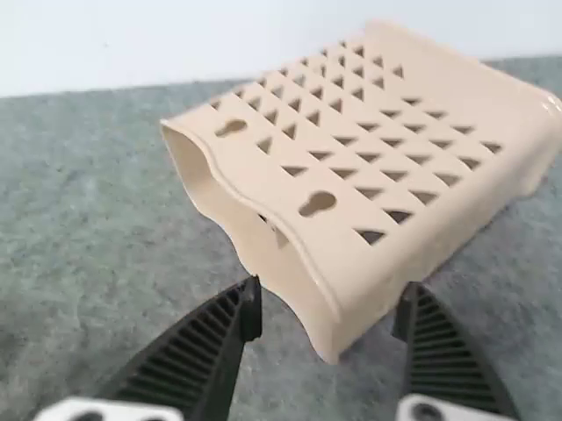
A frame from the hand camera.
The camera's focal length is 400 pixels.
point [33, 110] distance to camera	354 mm
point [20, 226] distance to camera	269 mm
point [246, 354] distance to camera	201 mm
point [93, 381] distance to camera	202 mm
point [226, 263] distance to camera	232 mm
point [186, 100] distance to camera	342 mm
